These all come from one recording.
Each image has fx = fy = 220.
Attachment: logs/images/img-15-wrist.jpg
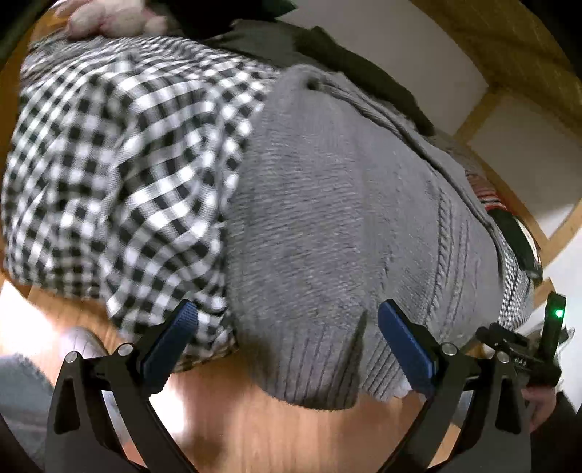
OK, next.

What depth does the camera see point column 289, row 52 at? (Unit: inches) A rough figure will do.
The camera depth at point column 289, row 52 is 15 inches.
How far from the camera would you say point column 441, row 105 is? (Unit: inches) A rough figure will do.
From the viewpoint of this photo, point column 441, row 105 is 40 inches away.
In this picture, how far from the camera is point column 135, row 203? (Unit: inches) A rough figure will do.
From the viewpoint of this photo, point column 135, row 203 is 3 inches away.
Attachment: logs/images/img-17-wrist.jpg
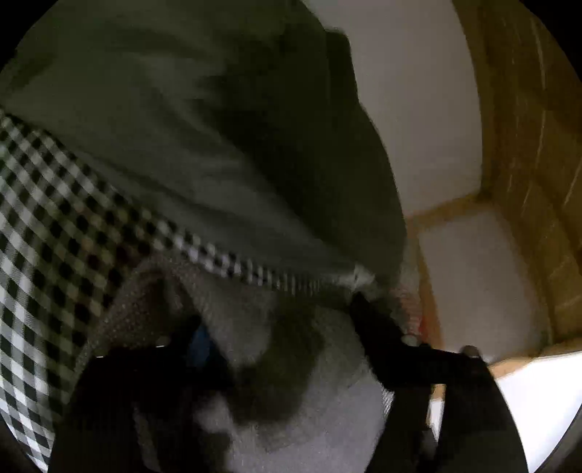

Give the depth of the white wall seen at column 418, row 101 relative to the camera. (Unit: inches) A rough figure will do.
The picture puts the white wall seen at column 418, row 101 at a depth of 26 inches.
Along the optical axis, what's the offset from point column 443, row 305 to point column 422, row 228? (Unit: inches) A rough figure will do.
The additional distance from the camera to point column 422, row 228, beyond point column 443, row 305, is 10 inches.
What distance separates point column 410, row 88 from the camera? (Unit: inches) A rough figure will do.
The distance between the lens and point column 410, row 88 is 25 inches.
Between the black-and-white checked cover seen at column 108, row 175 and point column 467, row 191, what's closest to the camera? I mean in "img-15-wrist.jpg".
Checking the black-and-white checked cover seen at column 108, row 175 against point column 467, row 191, the one with less depth is the black-and-white checked cover seen at column 108, row 175.
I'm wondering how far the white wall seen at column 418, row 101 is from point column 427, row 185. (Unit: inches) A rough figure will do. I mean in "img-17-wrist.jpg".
Going straight from point column 427, row 185 to the white wall seen at column 418, row 101 covers 20 inches.
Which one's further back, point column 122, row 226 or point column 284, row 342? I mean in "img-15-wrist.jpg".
For point column 122, row 226 versus point column 284, row 342, the deeper object is point column 284, row 342.
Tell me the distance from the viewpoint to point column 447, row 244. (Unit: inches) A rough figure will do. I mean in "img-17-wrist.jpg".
Seen from the camera, point column 447, row 244 lies at a depth of 45 inches.
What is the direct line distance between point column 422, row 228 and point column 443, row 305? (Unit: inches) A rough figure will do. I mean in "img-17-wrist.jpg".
The Euclidean distance from point column 422, row 228 to point column 443, row 305 measures 20 inches.
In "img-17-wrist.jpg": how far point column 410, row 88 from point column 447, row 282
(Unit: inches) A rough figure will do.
Measured point to point, point column 410, row 88 and point column 447, row 282 are 41 inches apart.
